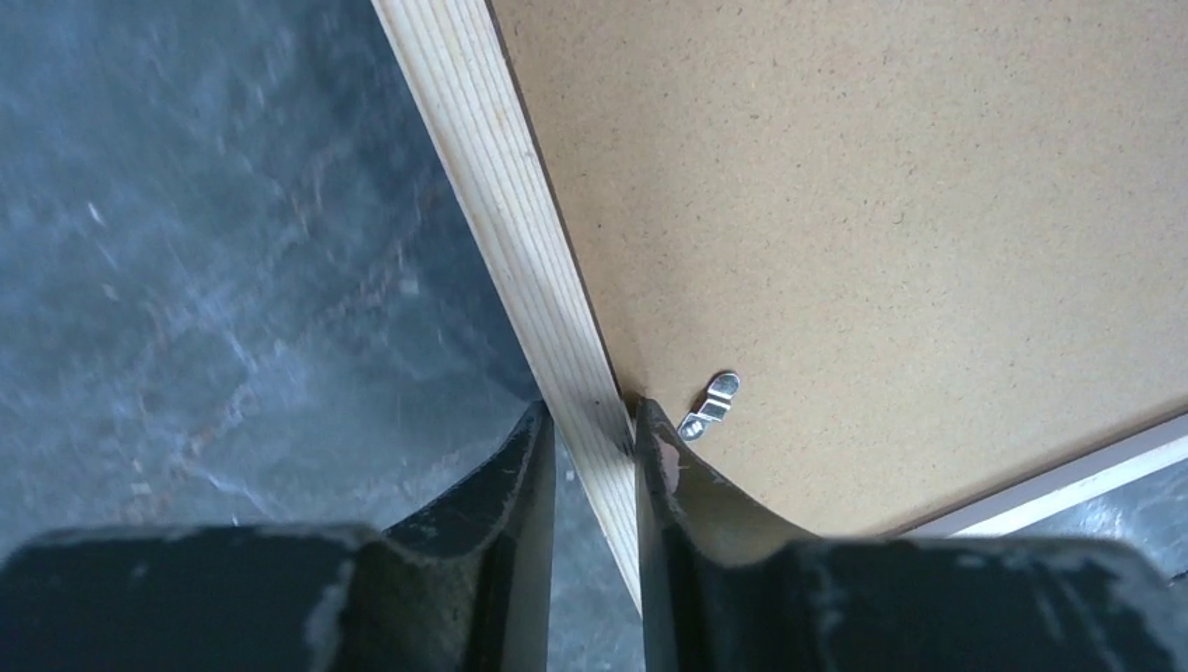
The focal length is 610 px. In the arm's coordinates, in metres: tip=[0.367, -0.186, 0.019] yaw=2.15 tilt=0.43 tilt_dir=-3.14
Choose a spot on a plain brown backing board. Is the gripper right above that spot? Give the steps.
Plain brown backing board: pixel (872, 181)
Going straight down, the gripper lands at: (595, 413)
Error right in the image ~ 0.069 m
Error up in the image ~ 0.051 m
Image right, in the arm's axes = (cos(yaw), sin(yaw)) = (cos(2.15), sin(2.15)) = (-0.547, 0.837)
Image up, in the arm's axes = (-sin(yaw), cos(yaw)) = (-0.837, -0.547)
Move = error right * image right + error up * image up = 0.069 * (-0.547, 0.837) + 0.051 * (-0.837, -0.547) = (-0.080, 0.030) m
New position = tip + move = (0.367, -0.186) + (-0.080, 0.030) = (0.287, -0.156) m
Length of the move = sqrt((-0.080)**2 + 0.030**2) = 0.085 m
Lined up (within 0.02 m)? 0.085 >= 0.02, so no
